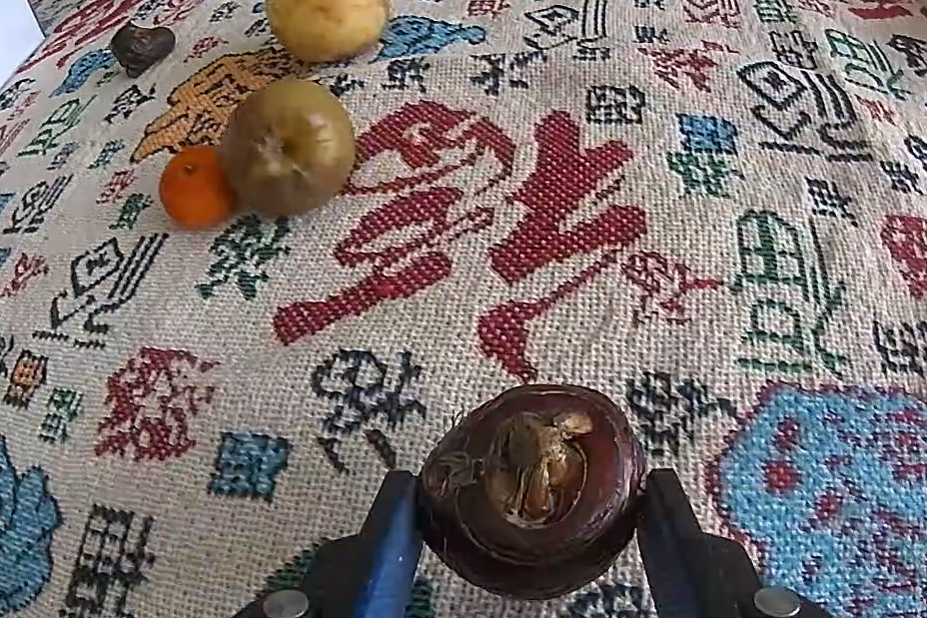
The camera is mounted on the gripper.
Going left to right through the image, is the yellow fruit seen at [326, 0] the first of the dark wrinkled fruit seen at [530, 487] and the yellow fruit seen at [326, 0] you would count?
Yes
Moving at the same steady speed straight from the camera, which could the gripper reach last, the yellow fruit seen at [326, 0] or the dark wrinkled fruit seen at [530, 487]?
The yellow fruit
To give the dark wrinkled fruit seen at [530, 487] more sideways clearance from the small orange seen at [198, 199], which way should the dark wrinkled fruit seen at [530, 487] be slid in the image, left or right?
Right
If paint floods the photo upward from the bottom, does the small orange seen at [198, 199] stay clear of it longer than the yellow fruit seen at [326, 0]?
No
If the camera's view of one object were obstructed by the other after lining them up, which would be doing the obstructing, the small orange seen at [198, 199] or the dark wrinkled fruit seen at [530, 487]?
The dark wrinkled fruit
